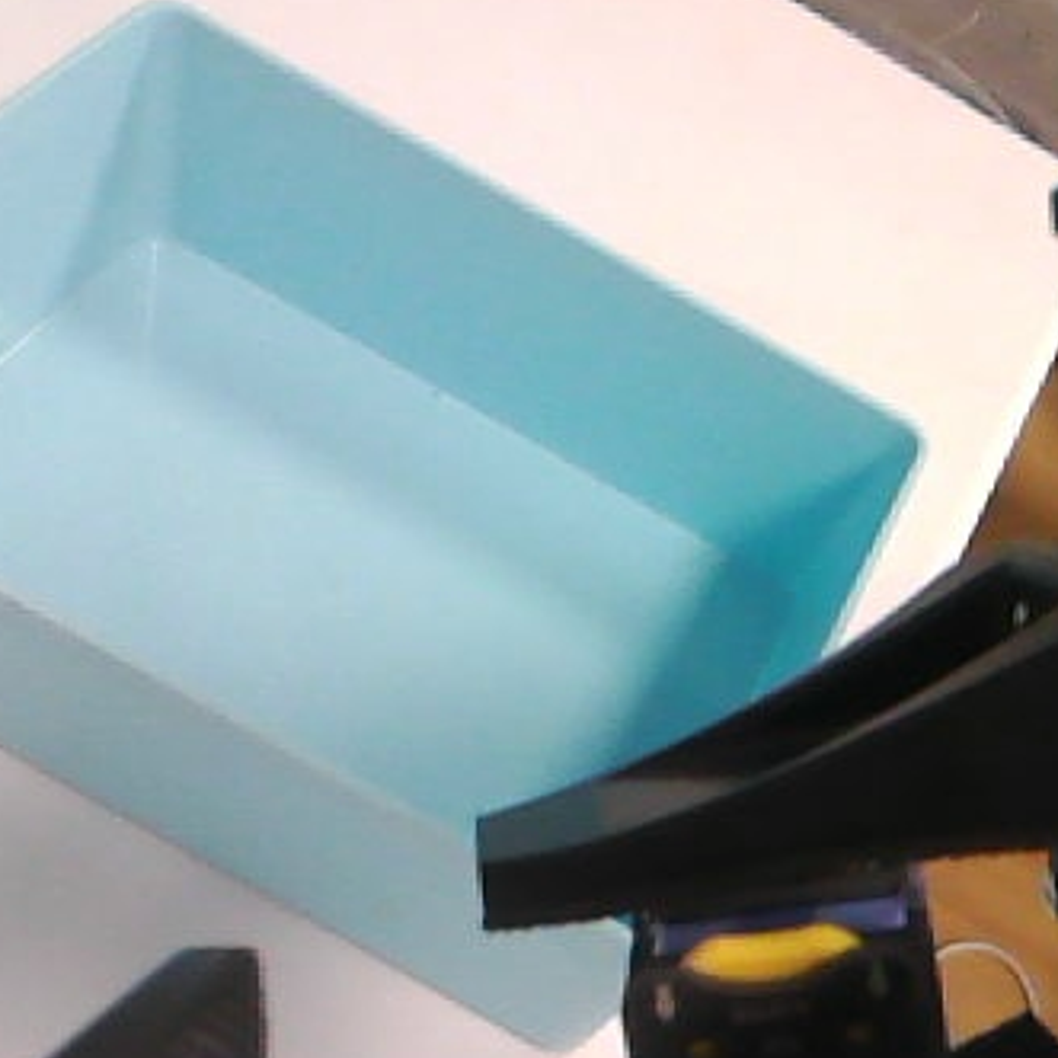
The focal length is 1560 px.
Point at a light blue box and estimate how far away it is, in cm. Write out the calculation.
Location: (209, 445)
Edge pixels: (90, 794), (449, 167)
Apparent size = √((449 - 90)² + (794 - 167)²) = 723 px
True size ≈ 25.3 cm
Depth = focal length × true size / apparent size = 1560 × 25.3 / 723 = 54.6 cm
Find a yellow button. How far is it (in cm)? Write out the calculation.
Location: (784, 950)
Edge pixels: (685, 965), (856, 945)
Apparent size = √((856 - 685)² + (965 - 945)²) = 172 px
True size ≈ 1.8 cm
Depth = focal length × true size / apparent size = 1560 × 1.8 / 172 = 16.3 cm
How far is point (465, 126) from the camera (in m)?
0.73
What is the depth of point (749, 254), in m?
0.75
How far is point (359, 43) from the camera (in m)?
0.73
